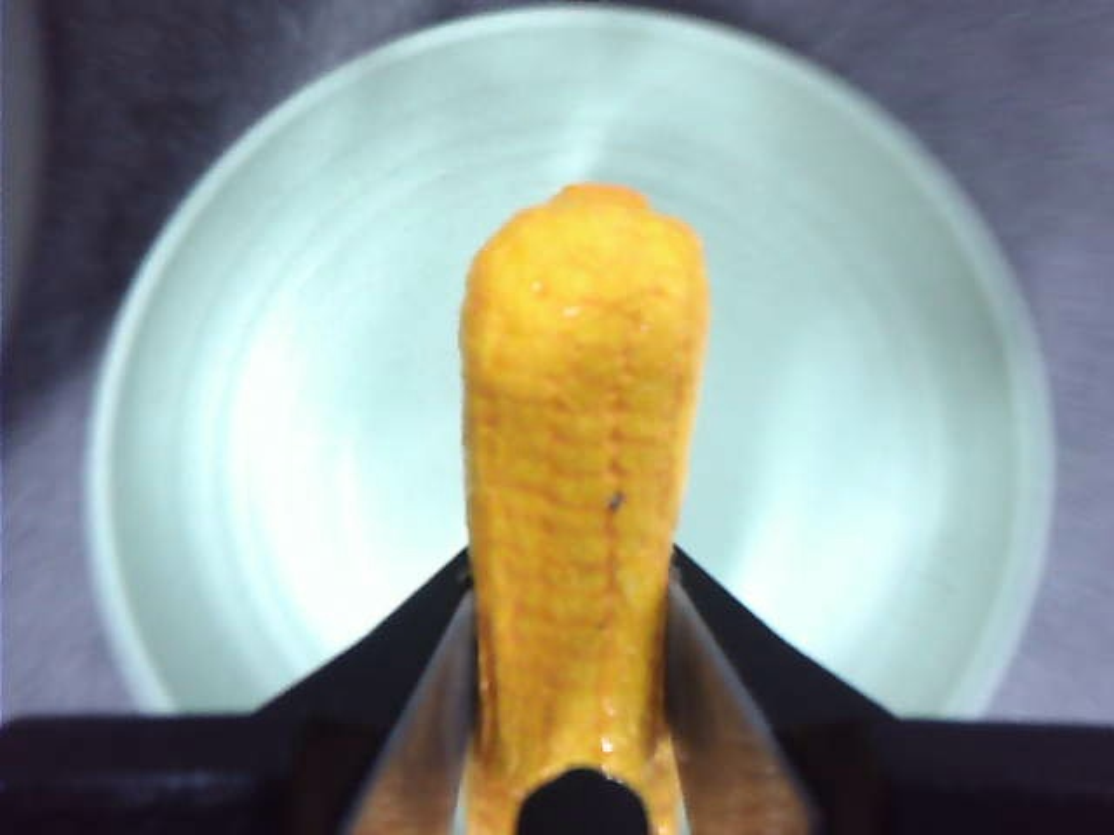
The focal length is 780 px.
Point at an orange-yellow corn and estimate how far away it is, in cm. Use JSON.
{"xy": [585, 305], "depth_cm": 9.2}
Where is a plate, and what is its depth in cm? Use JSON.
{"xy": [275, 494], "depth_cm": 18.1}
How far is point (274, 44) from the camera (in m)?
0.168
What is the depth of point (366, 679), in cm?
8.7
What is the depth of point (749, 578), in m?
0.197
